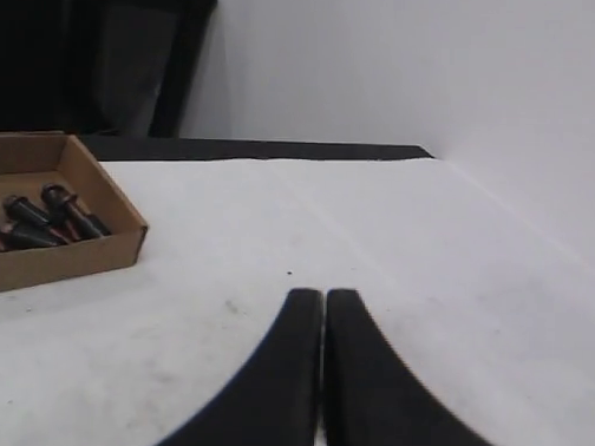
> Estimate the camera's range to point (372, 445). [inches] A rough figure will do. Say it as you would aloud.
three inches
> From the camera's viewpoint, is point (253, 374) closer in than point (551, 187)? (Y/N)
Y
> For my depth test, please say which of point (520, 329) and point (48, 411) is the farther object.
point (520, 329)
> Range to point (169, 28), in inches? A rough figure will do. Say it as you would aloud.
sixty-three inches
